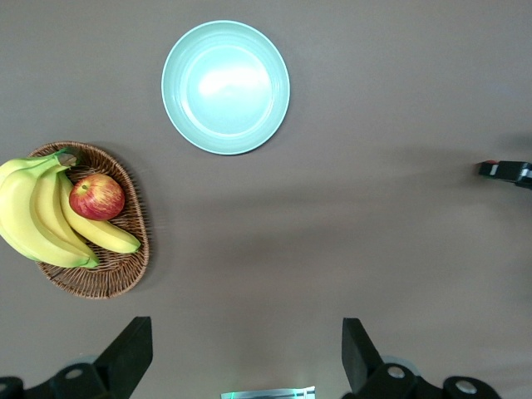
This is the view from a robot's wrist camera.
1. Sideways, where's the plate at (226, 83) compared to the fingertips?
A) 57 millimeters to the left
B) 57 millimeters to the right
A
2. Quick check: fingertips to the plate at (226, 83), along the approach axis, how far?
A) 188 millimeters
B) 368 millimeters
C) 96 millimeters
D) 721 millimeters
B
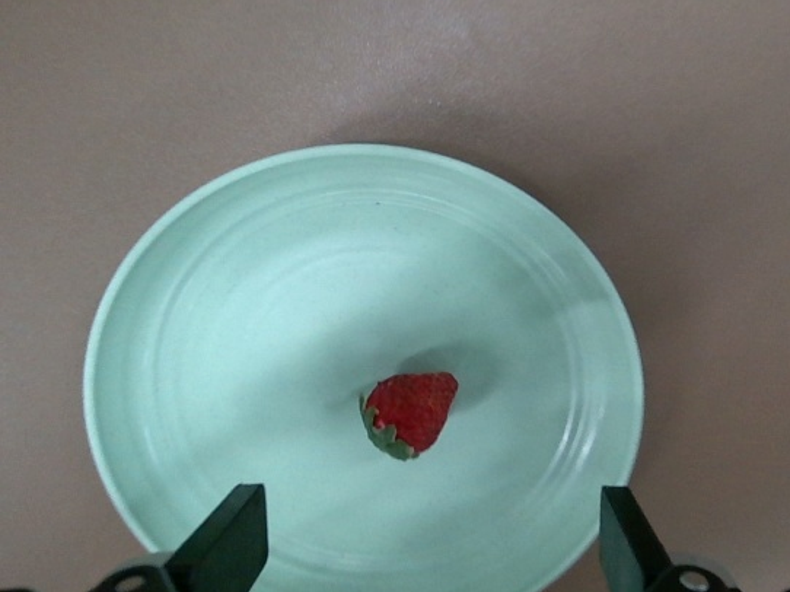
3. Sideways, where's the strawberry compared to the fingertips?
13 millimeters to the left.
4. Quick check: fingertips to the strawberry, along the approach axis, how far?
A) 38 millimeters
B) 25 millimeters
A
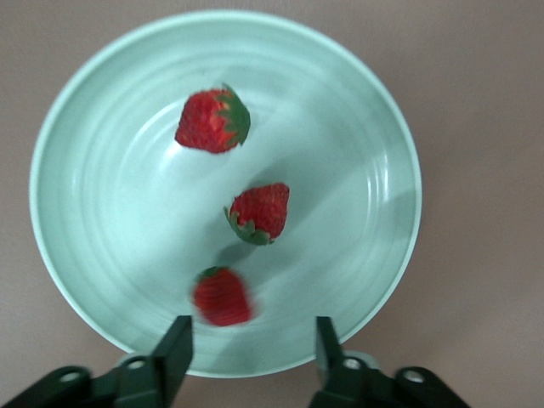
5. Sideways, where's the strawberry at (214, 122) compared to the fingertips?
17 millimeters to the left.
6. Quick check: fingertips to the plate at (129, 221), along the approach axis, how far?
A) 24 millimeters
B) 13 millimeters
A
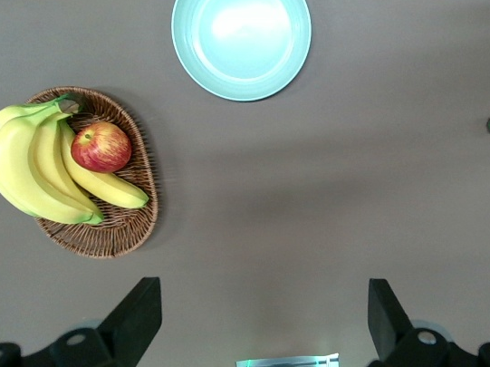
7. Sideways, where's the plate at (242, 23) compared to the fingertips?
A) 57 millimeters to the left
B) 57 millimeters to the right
A
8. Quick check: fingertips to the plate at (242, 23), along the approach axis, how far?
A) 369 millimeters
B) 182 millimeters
A
